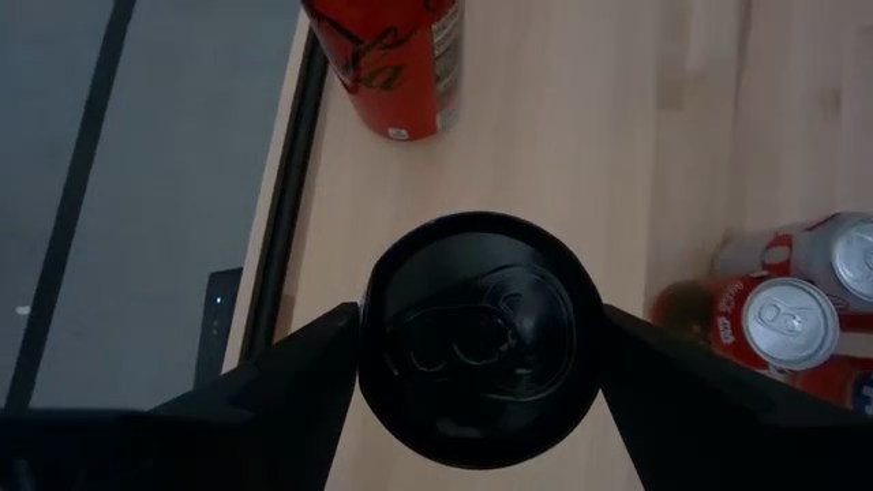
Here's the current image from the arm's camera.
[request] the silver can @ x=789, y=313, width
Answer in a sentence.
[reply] For the silver can @ x=789, y=313, the width is 5 cm.
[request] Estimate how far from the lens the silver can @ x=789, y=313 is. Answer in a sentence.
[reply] In this image, the depth of the silver can @ x=789, y=313 is roughly 27 cm.
